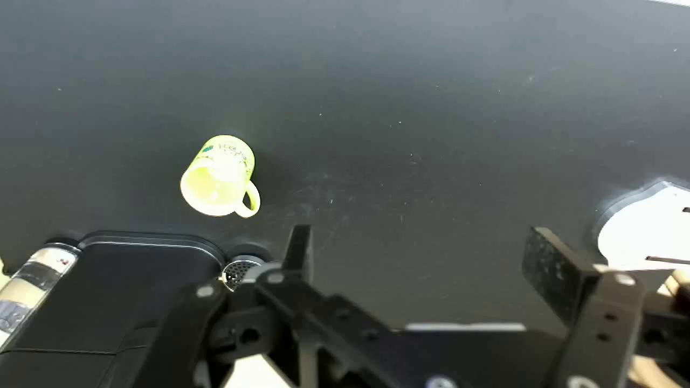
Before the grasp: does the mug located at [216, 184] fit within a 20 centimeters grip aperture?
yes
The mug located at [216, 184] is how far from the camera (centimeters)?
Somewhere near 61.6 centimeters.
